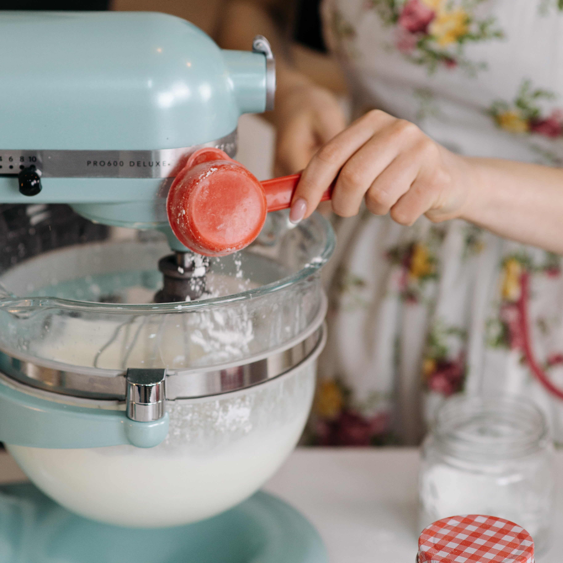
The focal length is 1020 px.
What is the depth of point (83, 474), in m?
0.655
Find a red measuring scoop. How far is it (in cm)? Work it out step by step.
Position in the image: (223, 203)
Endpoints: (167, 212), (331, 185)
Apparent span = √((331 - 167)² + (212 - 185)²) = 166 px
Actual span ≈ 9.8 cm
Distance = focal length · actual span / apparent span = 1020 · 9.8 / 166 = 60.2 cm
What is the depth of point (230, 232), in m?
0.605
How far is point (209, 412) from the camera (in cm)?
64.7
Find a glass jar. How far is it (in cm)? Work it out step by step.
Position in the image: (490, 464)
Endpoints: (431, 429), (553, 501)
Apparent span = √((553 - 431)² + (501 - 429)²) = 142 px
Actual span ≈ 10.5 cm
Distance = focal length · actual span / apparent span = 1020 · 10.5 / 142 = 75.4 cm
